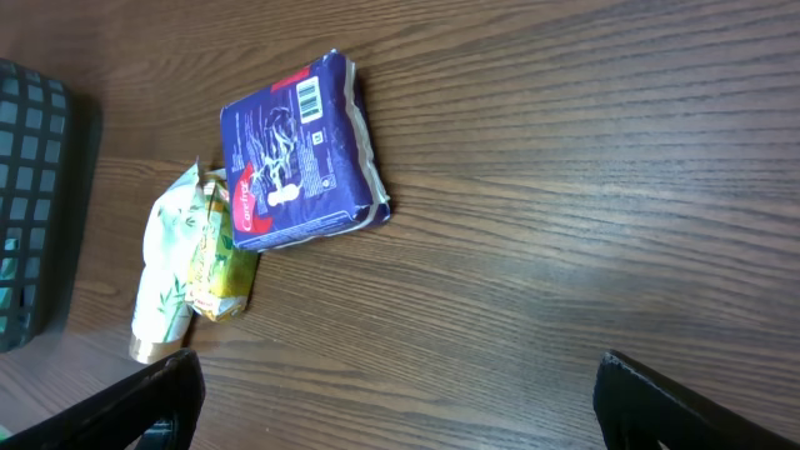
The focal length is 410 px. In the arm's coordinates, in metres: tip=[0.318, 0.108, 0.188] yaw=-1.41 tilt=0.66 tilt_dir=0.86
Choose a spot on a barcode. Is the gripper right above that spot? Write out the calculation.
Barcode: pixel (309, 100)
Spot straight below the gripper: (529, 291)
Gap right in the image: about -0.144 m
Gap up in the image: about 0.137 m
Image right, in the arm's axes = (cos(yaw), sin(yaw)) = (cos(-1.41), sin(-1.41)) = (0.160, -0.987)
Image up, in the arm's axes = (-sin(yaw), cos(yaw)) = (0.987, 0.160)
Move = gap right * image right + gap up * image up = -0.144 * (0.160, -0.987) + 0.137 * (0.987, 0.160) = (0.112, 0.164) m
Goal = tip + move = (0.318, 0.108) + (0.112, 0.164) = (0.430, 0.272) m
Length of the move = sqrt(0.112^2 + 0.164^2) = 0.199 m
Lined up (within 0.02 m)? 0.199 >= 0.02, so no
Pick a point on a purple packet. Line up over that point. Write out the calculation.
Purple packet: pixel (304, 181)
Spot straight below the gripper: (529, 291)
Gap right in the image: about -0.148 m
Gap up in the image: about 0.077 m
Image right, in the arm's axes = (cos(yaw), sin(yaw)) = (cos(-1.41), sin(-1.41)) = (0.160, -0.987)
Image up, in the arm's axes = (-sin(yaw), cos(yaw)) = (0.987, 0.160)
Move = gap right * image right + gap up * image up = -0.148 * (0.160, -0.987) + 0.077 * (0.987, 0.160) = (0.052, 0.158) m
Goal = tip + move = (0.318, 0.108) + (0.052, 0.158) = (0.370, 0.266) m
Length of the move = sqrt(0.052^2 + 0.158^2) = 0.166 m
Lined up before moving (within 0.02 m)? 0.166 >= 0.02, so no
